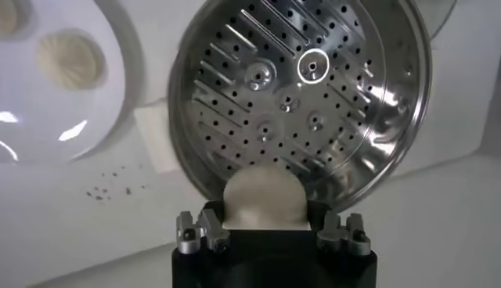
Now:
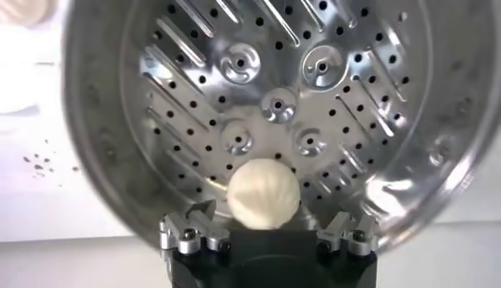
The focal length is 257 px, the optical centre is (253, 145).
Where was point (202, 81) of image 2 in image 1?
[234, 94]
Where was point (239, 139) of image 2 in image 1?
[266, 130]
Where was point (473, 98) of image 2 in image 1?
[413, 64]
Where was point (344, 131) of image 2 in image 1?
[337, 107]
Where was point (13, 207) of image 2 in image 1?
[82, 238]
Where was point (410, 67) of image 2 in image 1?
[370, 53]
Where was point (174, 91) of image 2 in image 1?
[217, 106]
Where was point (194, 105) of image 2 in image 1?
[231, 112]
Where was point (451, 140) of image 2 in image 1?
[408, 94]
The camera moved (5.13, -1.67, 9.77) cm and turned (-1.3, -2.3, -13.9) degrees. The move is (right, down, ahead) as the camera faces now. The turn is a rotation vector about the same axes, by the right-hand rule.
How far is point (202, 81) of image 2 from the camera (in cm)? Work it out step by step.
Match in image 1: (234, 94)
Lens distortion: small
With the camera's turn undone = (234, 94) rotated by (1.3, 2.3, 13.9) degrees = (258, 86)
Shift in x = 258 - 202 = 56 px
Pixels from centre = 258 - 253 = 5 px
Depth = (focal length * move right - pixels from centre * move ahead) / shift = (257 * 5.13 - 5 * 9.77) / 56 = (1318.41 - 48.85) / 56 = 1269.56 / 56 = 22.7 cm
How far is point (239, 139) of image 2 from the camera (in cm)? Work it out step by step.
Match in image 1: (266, 130)
Lens distortion: small
With the camera's turn undone = (266, 130) rotated by (1.3, 2.3, 13.9) degrees = (280, 129)
Shift in x = 280 - 239 = 41 px
Pixels from centre = 280 - 253 = 27 px
Depth = (focal length * move right - pixels from centre * move ahead) / shift = (257 * 5.13 - 27 * 9.77) / 41 = (1318.41 - 263.79) / 41 = 1054.62 / 41 = 25.7 cm
